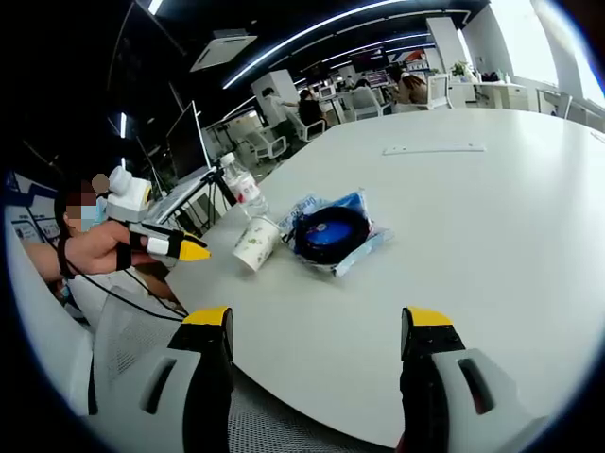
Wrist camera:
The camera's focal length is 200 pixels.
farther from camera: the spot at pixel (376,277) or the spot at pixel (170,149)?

spot at pixel (170,149)

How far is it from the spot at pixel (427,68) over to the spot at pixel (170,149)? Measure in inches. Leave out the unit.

245.1

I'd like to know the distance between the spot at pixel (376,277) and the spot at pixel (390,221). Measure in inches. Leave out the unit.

4.2

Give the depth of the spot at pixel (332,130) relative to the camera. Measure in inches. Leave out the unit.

40.9

